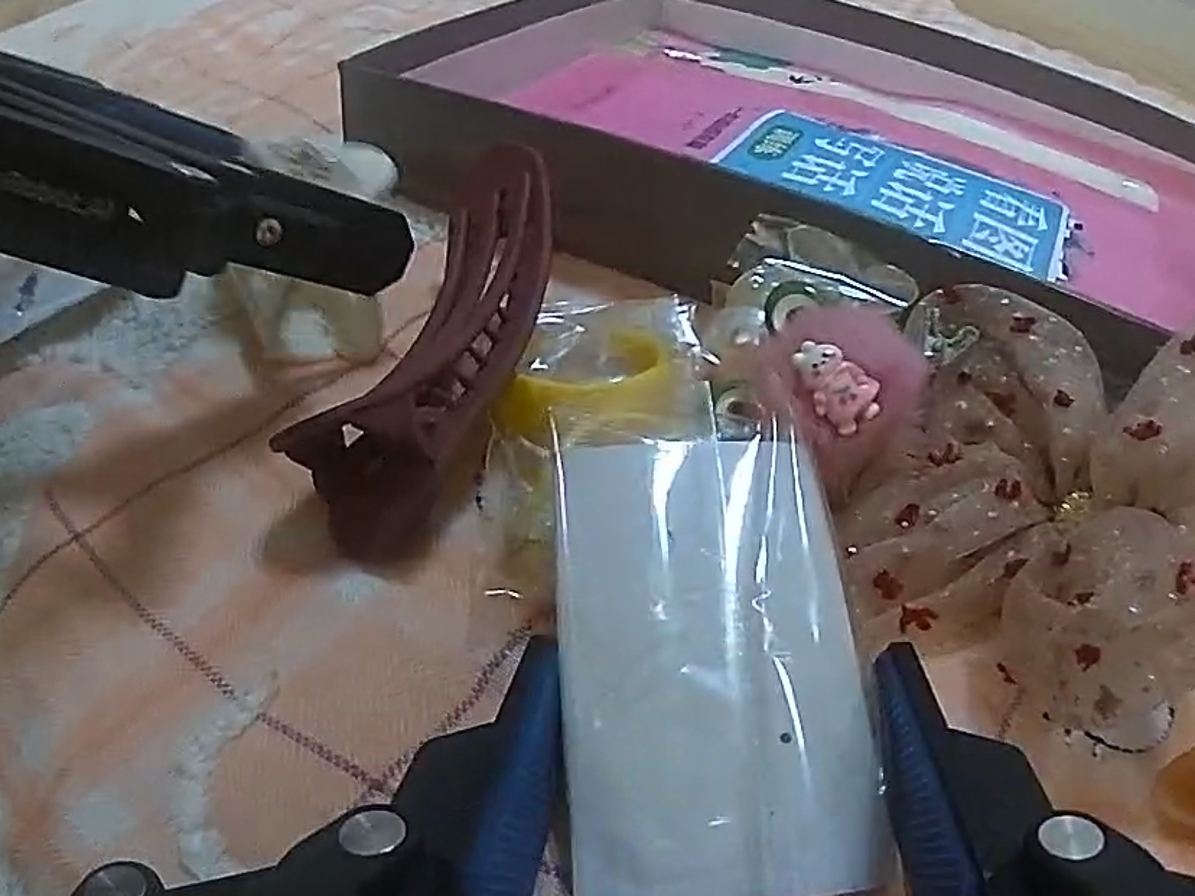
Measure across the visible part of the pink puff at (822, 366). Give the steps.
Physical size ≈ 3.0 cm
Opposite edges: (785, 325), (891, 442)
Size in pixels = √((891 − 785)² + (442 − 325)²) = 158 px
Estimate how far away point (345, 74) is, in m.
0.237
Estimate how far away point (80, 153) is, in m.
0.094
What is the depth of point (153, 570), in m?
0.127
